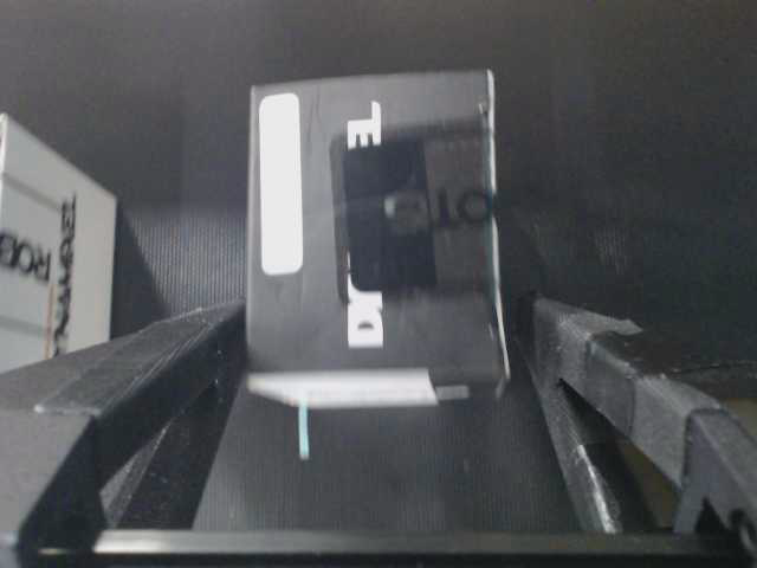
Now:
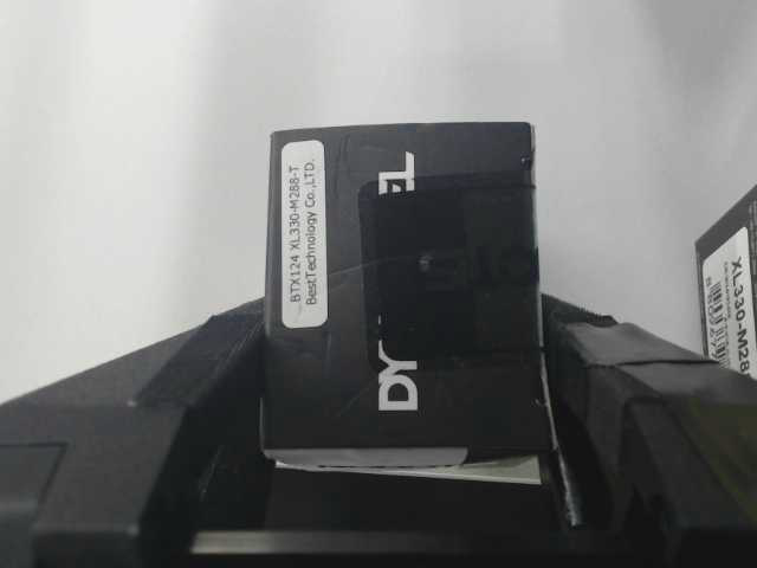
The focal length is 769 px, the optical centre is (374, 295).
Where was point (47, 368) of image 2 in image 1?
out of view
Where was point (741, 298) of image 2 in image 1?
out of view
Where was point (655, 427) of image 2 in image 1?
on the gripper
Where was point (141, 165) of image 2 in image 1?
out of view
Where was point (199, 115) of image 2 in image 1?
out of view
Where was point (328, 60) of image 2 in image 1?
out of view
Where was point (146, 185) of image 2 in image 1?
out of view
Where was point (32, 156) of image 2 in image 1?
out of view
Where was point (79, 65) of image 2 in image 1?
out of view
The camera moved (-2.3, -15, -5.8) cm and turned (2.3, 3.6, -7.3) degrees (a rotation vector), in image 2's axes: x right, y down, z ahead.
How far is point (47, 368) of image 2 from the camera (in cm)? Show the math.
In image 1: out of view, so can't triangulate
Depth by eye ≈ 18.6 cm
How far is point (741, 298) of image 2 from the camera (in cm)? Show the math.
In image 1: out of view, so can't triangulate
Depth by eye ≈ 15.9 cm
